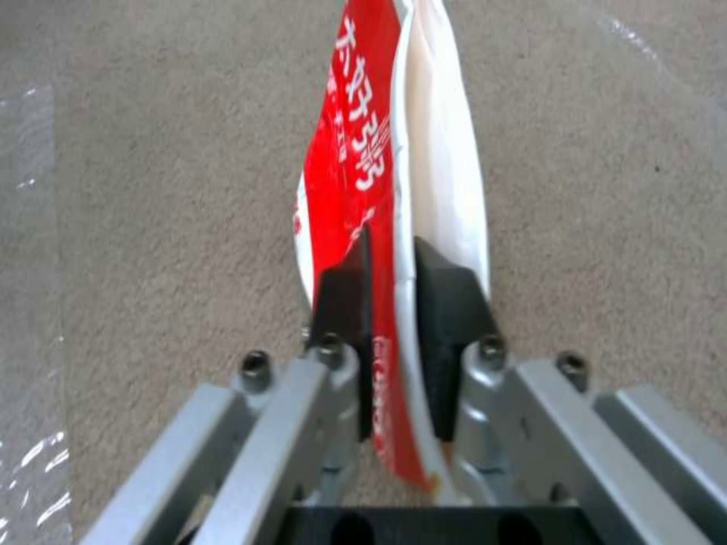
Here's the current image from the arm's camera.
Question: Camera-to-packet at (363,174) range?
A) 20.9 centimeters B) 14.5 centimeters
Answer: B)

Question: How far is the surface at (63,405) from where the picture was taken?
A) 17.1 centimeters B) 11.2 centimeters
Answer: A)

Question: Please report the distance between the lens and the surface at (144,307).
A) 39.2 centimeters B) 9.4 centimeters C) 4.6 centimeters D) 19.1 centimeters
Answer: D)

Question: Tell me the distance from the camera to the surface at (18,40).
A) 47.7 centimeters B) 15.7 centimeters C) 27.4 centimeters
Answer: C)

Question: Which one's further back, the surface at (152,359) or the surface at (675,211)?
A) the surface at (675,211) B) the surface at (152,359)
Answer: A)

Question: Let me know the depth of the surface at (25,126).
A) 24.1 centimeters B) 12.8 centimeters
Answer: A)

Question: From this vantage point, how far off is the surface at (180,384)?
A) 8.7 centimeters B) 12.4 centimeters C) 17.6 centimeters D) 6.1 centimeters
Answer: C)

